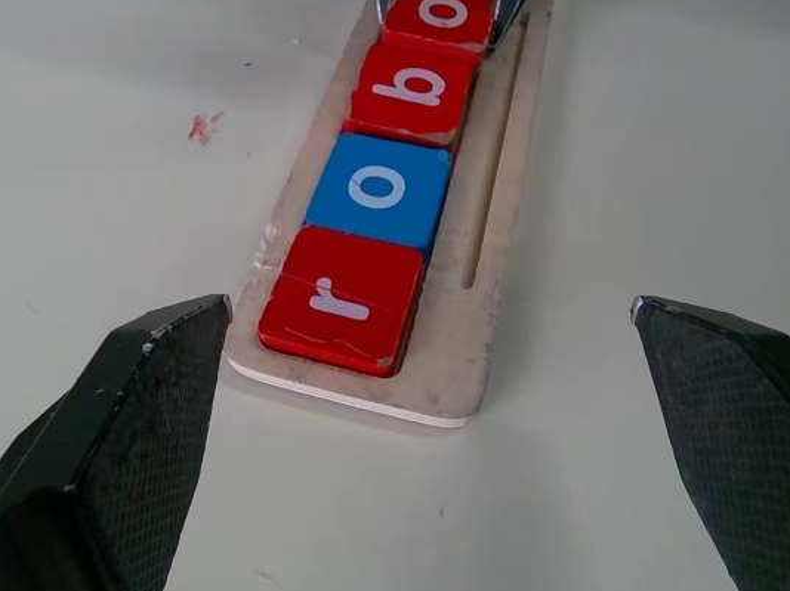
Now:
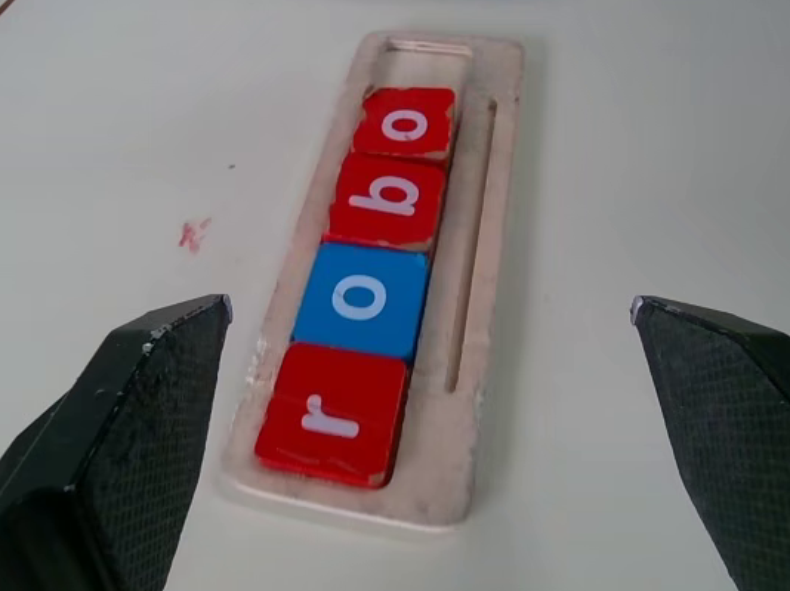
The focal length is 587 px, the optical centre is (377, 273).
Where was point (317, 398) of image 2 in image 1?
[327, 280]
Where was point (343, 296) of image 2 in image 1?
[360, 184]
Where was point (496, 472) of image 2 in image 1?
[511, 369]
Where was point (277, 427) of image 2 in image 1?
[283, 305]
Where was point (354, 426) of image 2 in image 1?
[364, 310]
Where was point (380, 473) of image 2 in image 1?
[389, 358]
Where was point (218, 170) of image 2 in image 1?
[234, 60]
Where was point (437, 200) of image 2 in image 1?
[463, 94]
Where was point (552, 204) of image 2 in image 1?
[582, 116]
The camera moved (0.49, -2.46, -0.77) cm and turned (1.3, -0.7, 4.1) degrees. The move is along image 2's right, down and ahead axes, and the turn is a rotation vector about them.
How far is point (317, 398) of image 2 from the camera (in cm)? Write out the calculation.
Same point in image 1: (327, 280)
Lens distortion: small
Without the rotation = (327, 280) rotated by (-1.3, 0.7, -4.1) degrees = (335, 297)
Disparity in y = 297 - 398 = -101 px
Pixels from centre = 297 - 273 = 24 px
Depth = (focal length × move down - pixels from centre × move ahead) / disparity = (587 × (-2.46) - 24 × (-0.77)) / (-101) = (-1444.02 - (-18.48)) / (-101) = -1425.54 / (-101) = 14.1 cm
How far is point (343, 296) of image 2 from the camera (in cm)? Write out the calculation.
Same point in image 1: (360, 184)
Lens distortion: small
Without the rotation = (360, 184) rotated by (-1.3, 0.7, -4.1) degrees = (361, 199)
Disparity in y = 199 - 296 = -97 px
Pixels from centre = 199 - 273 = -74 px
Depth = (focal length × move down - pixels from centre × move ahead) / disparity = (587 × (-2.46) - (-74) × (-0.77)) / (-97) = (-1444.02 - 56.98) / (-97) = -1501 / (-97) = 15.5 cm
